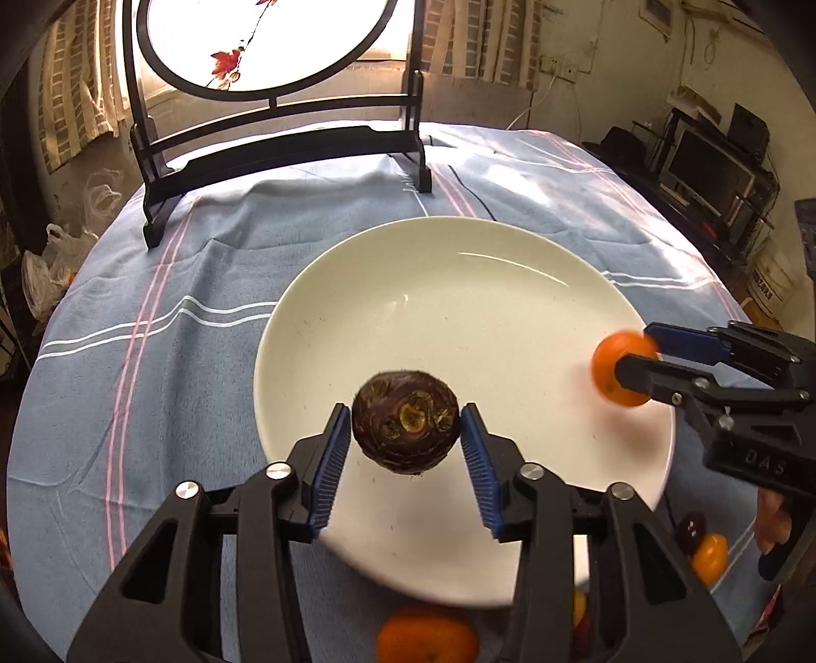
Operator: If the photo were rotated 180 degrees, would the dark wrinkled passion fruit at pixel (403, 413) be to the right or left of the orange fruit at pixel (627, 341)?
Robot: right
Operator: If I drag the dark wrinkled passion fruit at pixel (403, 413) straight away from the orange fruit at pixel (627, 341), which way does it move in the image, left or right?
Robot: left
